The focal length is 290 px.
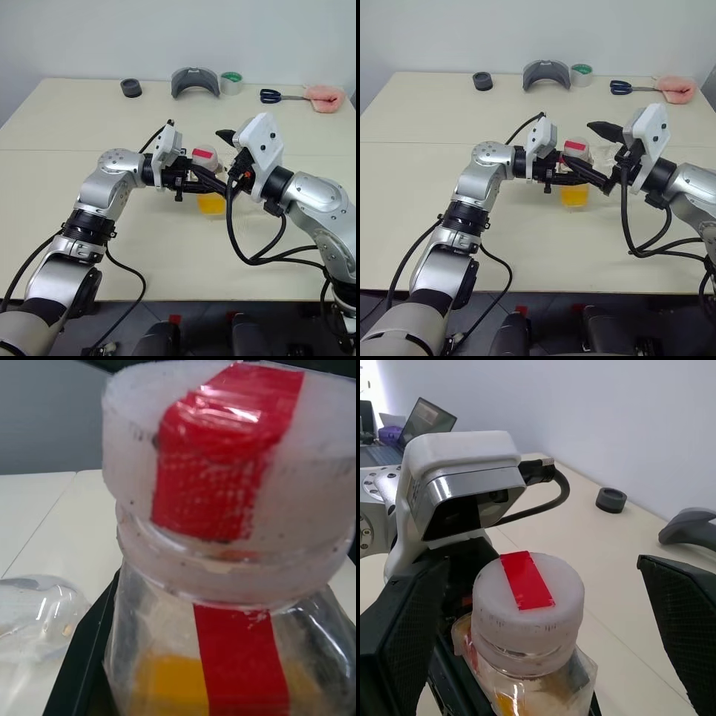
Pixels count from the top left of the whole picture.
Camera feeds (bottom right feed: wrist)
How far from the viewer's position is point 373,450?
3.190ft

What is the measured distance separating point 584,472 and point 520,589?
75.9 centimetres

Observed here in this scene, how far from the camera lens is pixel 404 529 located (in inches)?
5.27

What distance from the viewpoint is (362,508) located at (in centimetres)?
18.0

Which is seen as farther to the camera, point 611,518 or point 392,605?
point 611,518

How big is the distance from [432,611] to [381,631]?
2.4 cm

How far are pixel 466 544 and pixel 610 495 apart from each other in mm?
560

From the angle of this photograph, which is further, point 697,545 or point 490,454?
point 697,545

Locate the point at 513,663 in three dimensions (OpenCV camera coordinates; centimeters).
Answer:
(-0.7, 3.8, 8.8)

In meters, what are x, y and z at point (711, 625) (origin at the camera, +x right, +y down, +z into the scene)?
(0.040, 0.020, 0.071)

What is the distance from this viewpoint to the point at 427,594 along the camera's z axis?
0.078m

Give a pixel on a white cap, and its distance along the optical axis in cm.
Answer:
(560,588), 9.5 cm

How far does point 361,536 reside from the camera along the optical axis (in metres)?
0.188

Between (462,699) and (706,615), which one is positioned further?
(462,699)

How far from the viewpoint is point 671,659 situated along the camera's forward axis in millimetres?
87

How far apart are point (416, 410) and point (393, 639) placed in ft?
3.771

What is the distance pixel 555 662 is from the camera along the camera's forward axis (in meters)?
0.093

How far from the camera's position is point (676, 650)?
0.084m
